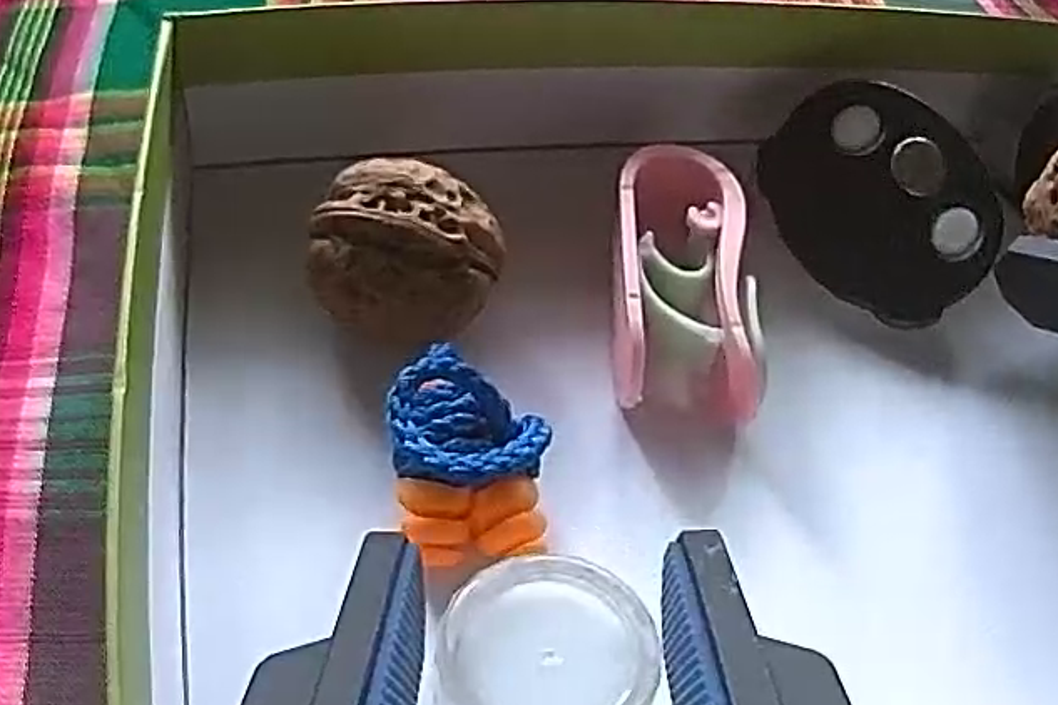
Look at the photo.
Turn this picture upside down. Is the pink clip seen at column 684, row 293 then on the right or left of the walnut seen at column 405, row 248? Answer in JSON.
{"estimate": "left"}
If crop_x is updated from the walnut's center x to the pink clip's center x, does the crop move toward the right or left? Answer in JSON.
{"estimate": "right"}
